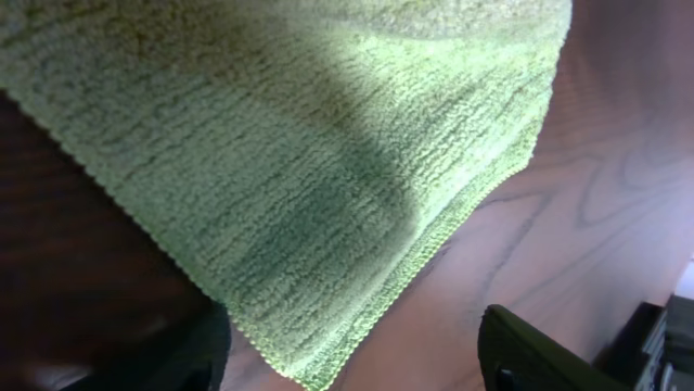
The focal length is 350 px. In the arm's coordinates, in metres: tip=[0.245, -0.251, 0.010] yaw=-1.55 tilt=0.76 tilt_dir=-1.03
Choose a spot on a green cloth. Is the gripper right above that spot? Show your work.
Green cloth: at (299, 130)
Where the gripper would land: (312, 301)
Gap right in the picture ≈ -0.001 m
Gap up in the picture ≈ 0.051 m
Picture right, in the arm's axes = (cos(yaw), sin(yaw)) = (cos(-1.55), sin(-1.55)) = (0.021, -1.000)
Picture up, in the arm's axes = (-sin(yaw), cos(yaw)) = (1.000, 0.021)
Move = gap right × picture right + gap up × picture up = -0.001 × (0.021, -1.000) + 0.051 × (1.000, 0.021) = (0.051, 0.002) m
New position = tip + move = (0.245, -0.251) + (0.051, 0.002) = (0.296, -0.249) m
Distance to move = √(0.051² + 0.002²) = 0.051 m
Lined up (within 0.02 m)? 0.051 ≥ 0.02, so no
